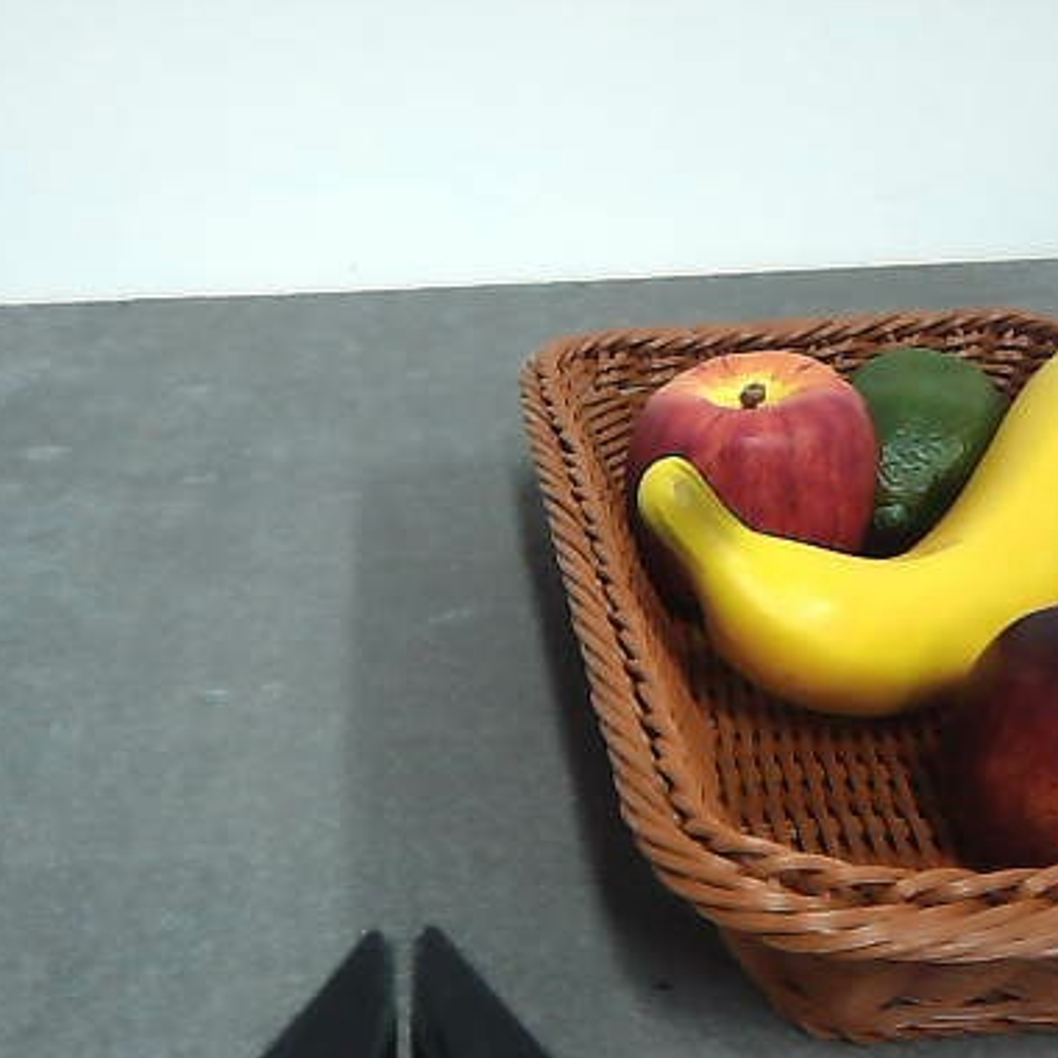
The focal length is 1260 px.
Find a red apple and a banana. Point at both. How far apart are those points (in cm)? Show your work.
Red apple: pixel (769, 424), depth: about 33.4 cm
Banana: pixel (839, 633), depth: about 29.5 cm
Difference across the image: about 5.6 cm
Depth difference = 33.4 - 29.5 = 3.9 cm
Total distance = sqrt(difference across the image^2 + depth difference^2) = sqrt(5.6^2 + 3.9^2) = 6.8 cm
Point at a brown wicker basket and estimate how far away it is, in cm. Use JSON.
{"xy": [794, 822], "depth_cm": 29.9}
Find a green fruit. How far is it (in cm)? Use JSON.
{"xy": [936, 410], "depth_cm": 37.7}
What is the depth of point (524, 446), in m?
0.511
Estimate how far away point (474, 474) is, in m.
0.489
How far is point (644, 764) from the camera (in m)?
0.239
